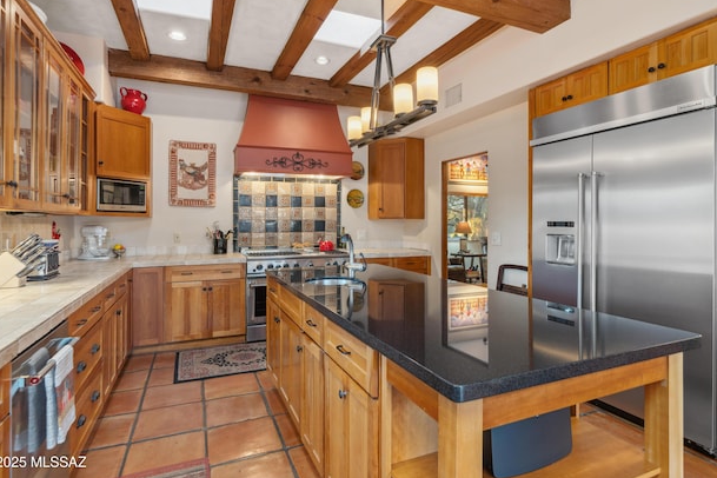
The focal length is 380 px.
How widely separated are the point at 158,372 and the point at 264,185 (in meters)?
2.41

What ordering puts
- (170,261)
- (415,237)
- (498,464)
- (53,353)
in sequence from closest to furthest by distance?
(498,464) < (53,353) < (170,261) < (415,237)

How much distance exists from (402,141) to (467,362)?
4492 millimetres

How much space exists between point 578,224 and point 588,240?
0.13 meters

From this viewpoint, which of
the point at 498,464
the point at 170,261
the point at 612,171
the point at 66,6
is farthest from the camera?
the point at 170,261

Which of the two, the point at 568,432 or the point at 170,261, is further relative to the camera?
the point at 170,261

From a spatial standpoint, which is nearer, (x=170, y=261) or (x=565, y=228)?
(x=565, y=228)

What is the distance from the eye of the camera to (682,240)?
214 cm

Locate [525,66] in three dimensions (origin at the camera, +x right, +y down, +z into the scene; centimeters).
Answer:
(136, -141, 312)

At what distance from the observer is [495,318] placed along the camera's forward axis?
1.45 metres

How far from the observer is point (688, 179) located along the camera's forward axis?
2.12 metres

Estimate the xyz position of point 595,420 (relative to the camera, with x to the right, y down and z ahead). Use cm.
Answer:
(154, 118, 252)

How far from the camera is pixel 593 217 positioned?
255 centimetres

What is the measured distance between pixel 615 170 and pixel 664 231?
0.48 meters

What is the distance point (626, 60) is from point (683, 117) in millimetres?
573

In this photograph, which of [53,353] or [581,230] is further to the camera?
[581,230]

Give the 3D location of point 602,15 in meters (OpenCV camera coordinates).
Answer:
(1.62, -1.48, 2.53)

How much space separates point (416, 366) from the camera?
1.00 m

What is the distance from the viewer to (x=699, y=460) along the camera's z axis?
209 centimetres

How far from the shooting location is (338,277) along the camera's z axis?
8.02ft

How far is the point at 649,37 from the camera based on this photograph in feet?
7.49

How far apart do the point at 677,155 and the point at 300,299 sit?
7.40ft

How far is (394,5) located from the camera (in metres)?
3.04
